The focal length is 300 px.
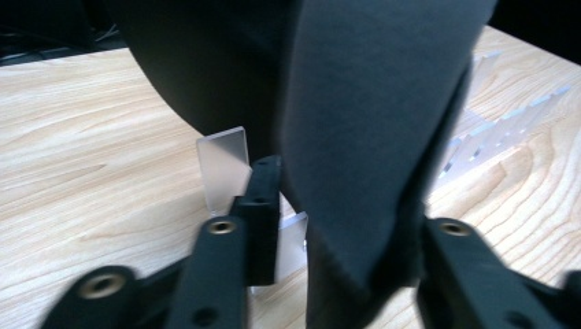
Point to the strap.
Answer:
(370,137)

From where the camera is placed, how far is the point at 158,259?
8.87 inches

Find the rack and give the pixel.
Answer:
(226, 167)
